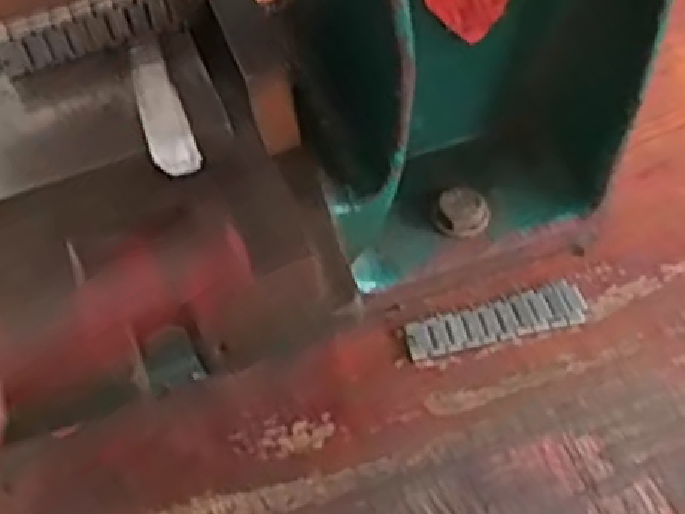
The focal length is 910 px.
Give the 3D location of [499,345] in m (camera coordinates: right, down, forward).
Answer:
(0.065, 0.036, 0.376)

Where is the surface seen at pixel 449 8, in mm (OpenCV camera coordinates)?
(42, -95, 345)

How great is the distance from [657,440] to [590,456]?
2.7 centimetres

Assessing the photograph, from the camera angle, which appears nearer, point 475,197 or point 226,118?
point 226,118

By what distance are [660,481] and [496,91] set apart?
0.173 metres

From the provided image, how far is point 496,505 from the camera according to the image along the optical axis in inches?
13.38

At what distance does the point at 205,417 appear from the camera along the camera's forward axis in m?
0.370

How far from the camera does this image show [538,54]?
15.20 inches

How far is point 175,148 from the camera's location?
0.990 feet

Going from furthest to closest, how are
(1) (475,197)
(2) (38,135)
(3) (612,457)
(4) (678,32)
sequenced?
(4) (678,32) → (1) (475,197) → (3) (612,457) → (2) (38,135)

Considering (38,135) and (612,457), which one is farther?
(612,457)

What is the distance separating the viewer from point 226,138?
12.09 inches

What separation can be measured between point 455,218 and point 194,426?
0.449 ft

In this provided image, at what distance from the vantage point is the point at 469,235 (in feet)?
1.262

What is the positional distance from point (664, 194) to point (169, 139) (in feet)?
0.758

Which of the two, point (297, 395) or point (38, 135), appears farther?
point (297, 395)

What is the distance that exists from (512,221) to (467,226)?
21mm

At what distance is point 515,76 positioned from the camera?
39.1cm

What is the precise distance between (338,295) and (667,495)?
147mm

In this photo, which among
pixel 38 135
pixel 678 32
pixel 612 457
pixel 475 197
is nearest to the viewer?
pixel 38 135

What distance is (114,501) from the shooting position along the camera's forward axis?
0.355 metres

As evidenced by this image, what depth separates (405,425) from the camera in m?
0.361

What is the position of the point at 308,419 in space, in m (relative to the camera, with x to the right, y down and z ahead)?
(-0.013, 0.065, 0.366)
